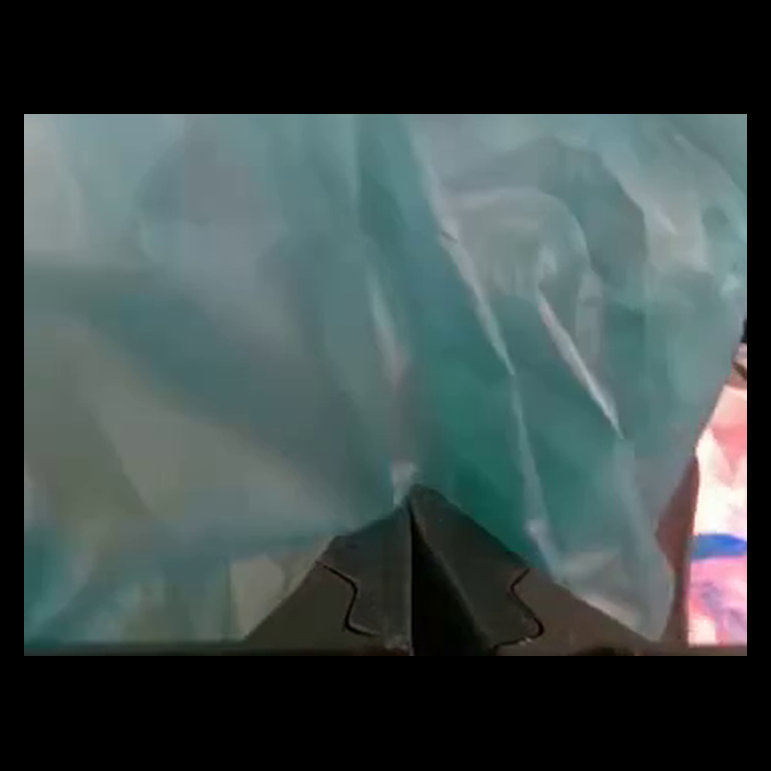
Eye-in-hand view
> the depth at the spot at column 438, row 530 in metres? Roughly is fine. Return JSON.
{"estimate_m": 0.08}
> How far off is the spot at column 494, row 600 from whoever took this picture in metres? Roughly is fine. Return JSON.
{"estimate_m": 0.07}
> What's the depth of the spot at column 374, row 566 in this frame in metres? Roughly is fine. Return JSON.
{"estimate_m": 0.07}
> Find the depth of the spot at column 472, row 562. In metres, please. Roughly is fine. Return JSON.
{"estimate_m": 0.08}
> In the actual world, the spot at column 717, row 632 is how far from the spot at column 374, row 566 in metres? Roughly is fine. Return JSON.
{"estimate_m": 0.31}
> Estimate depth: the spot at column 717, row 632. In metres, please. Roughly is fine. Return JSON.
{"estimate_m": 0.32}
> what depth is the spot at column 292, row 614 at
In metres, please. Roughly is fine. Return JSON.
{"estimate_m": 0.06}
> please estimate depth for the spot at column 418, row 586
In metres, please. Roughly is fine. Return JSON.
{"estimate_m": 0.08}
